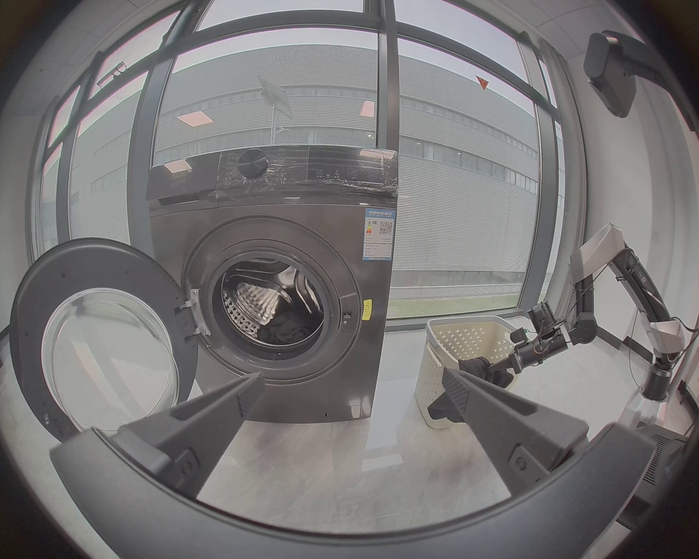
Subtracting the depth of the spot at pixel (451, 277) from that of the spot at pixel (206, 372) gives -0.744 meters.
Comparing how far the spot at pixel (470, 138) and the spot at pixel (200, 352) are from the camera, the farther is the spot at pixel (470, 138).
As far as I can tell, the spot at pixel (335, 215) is 0.372 meters from the camera.
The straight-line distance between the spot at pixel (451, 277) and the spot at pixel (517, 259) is 0.727 meters.
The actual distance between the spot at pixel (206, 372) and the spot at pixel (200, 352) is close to 0.079 meters.
